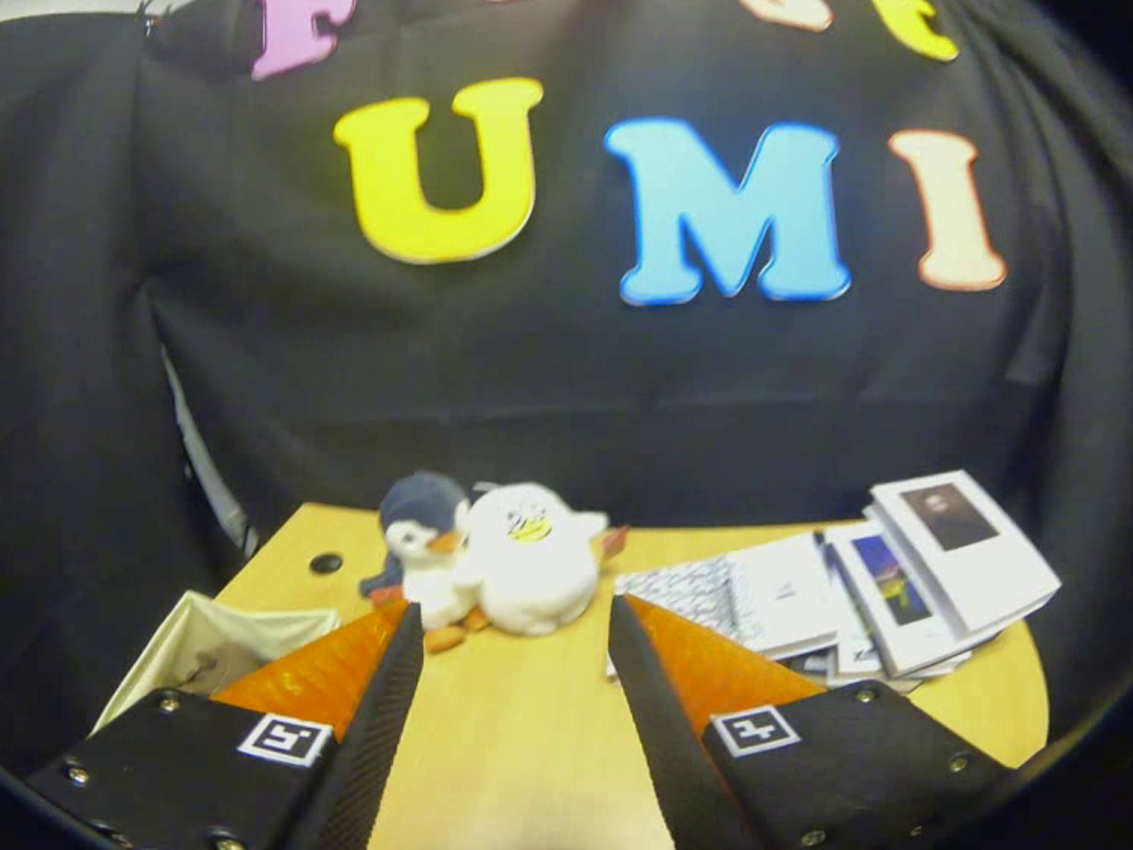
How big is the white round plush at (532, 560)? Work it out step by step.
Actual size ~ 14.1 cm
Opposite edges: (466, 550), (597, 570)
Size in pixels = sqrt((597 - 466)**2 + (570 - 550)**2) = 133 px
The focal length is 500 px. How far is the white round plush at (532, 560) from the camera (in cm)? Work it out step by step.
Distance from the camera = focal length * actual size / size in pixels = 500 * 14.1 / 133 = 53.0 cm
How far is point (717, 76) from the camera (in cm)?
52.7
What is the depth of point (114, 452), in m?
0.74
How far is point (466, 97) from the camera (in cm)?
60.8
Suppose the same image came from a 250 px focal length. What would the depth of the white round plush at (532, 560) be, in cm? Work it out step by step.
Distance from the camera = focal length * actual size / size in pixels = 250 * 14.1 / 133 = 26.5 cm
